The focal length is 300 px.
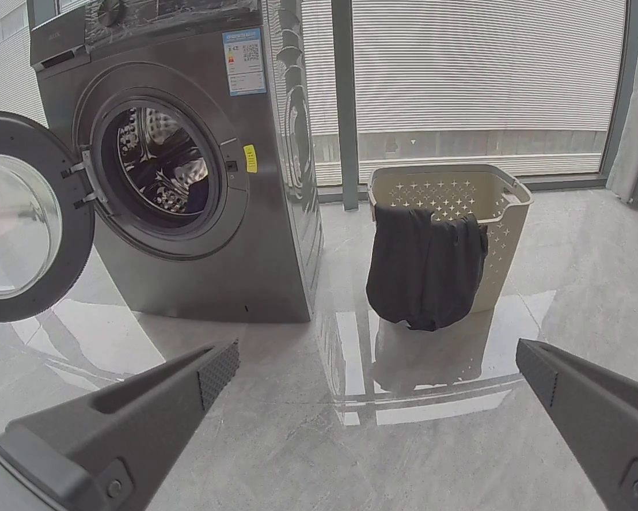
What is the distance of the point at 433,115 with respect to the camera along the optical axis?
115.6cm

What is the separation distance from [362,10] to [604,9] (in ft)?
4.00

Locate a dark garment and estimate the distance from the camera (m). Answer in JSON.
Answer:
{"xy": [425, 264], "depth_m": 0.602}

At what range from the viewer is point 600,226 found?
36.78 inches

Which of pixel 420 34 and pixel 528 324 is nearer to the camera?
pixel 528 324

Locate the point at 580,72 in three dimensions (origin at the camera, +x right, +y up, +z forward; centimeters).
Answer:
(125.1, 83.5, 90.5)

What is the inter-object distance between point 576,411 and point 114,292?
1.25 metres

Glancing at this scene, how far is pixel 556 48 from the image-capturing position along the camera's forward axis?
0.86 metres

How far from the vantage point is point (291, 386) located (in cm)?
69.5

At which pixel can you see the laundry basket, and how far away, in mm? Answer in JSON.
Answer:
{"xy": [497, 192], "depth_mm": 717}

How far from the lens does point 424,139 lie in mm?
1231

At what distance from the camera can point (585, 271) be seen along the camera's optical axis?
2.549 feet

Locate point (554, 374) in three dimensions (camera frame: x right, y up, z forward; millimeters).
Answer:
(69, -40, 73)

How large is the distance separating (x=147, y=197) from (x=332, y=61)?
832 millimetres

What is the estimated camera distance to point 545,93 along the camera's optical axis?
3.304 feet

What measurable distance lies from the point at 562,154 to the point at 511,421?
4.625 feet

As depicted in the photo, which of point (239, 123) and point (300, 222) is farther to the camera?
point (300, 222)

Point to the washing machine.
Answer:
(196, 141)

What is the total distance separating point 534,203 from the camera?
115.4cm

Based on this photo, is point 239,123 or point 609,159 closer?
point 239,123
